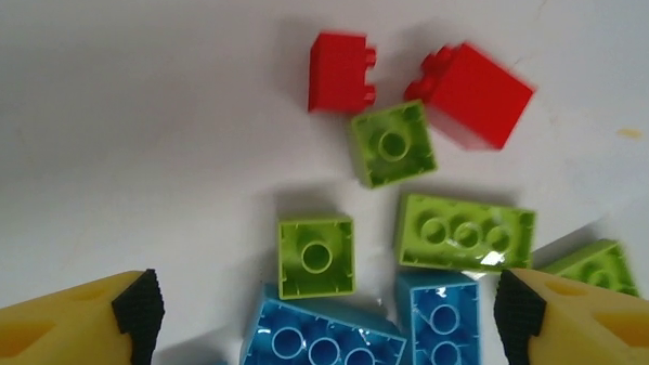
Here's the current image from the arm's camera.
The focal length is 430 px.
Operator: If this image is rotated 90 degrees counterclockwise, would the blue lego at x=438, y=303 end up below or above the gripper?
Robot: above
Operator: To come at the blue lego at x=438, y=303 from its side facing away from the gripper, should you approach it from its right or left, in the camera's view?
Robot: right
